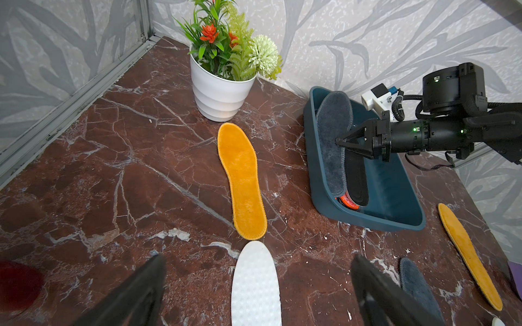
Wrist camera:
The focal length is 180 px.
When the plant pot at pixel <223, 93> is moved to the storage box at pixel <367, 217>, does it go right or left in the photo? Format: JSON Answer: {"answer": "right"}
Which direction, right or left, would a robot push the plant pot at pixel <223, 93> to get it to the black insole at pixel <357, 174>? Format: JSON Answer: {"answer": "right"}
The plant pot at pixel <223, 93>: which way does the grey felt insole at pixel <332, 135> have to move to get there, right or left? Format: JSON Answer: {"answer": "left"}
Starting from the storage box at pixel <367, 217>, which way in the image do you go to reach the plant pot at pixel <223, 93>: up or down? Format: JSON Answer: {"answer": "up"}
In the direction the gripper is pointing, would moving 60 cm take the fingertips beyond the plant pot at pixel <223, 93>? Format: JSON Answer: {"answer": true}
To reach the grey felt insole at pixel <332, 135>, which vertical direction in the picture must the storage box at pixel <367, 217> travel? Format: JSON Answer: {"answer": "up"}
